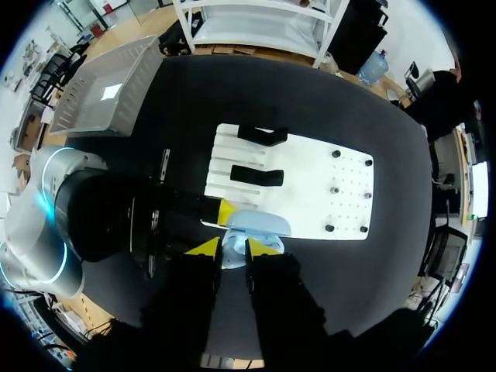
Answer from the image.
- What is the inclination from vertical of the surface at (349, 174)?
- 89 deg
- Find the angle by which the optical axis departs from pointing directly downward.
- 6 deg
